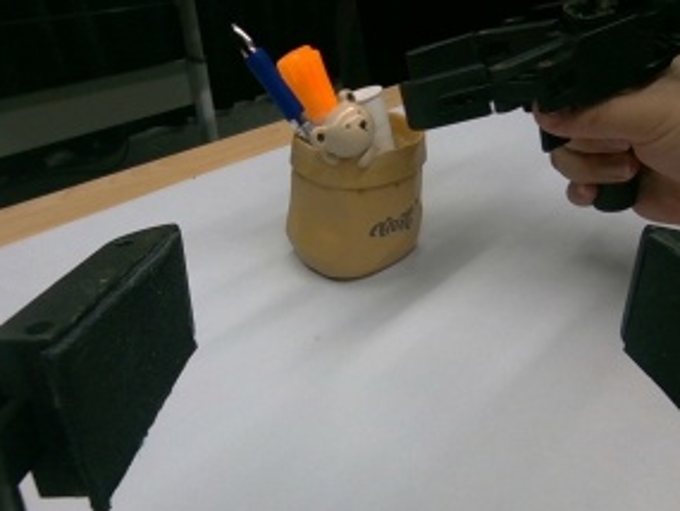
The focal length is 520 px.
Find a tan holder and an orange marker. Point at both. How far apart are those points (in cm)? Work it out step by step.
Tan holder: pixel (354, 220), depth ≈ 28.7 cm
Orange marker: pixel (301, 65), depth ≈ 27.7 cm
Difference in the image plane ≈ 8.7 cm
Depth difference = 28.7 - 27.7 = 1.0 cm
Straight-line distance = √(difference in the image plane² + depth difference²) = √(8.7² + 1.0²) = 8.8 cm
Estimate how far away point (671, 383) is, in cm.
8.9
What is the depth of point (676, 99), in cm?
23.7
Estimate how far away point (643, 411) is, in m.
0.23
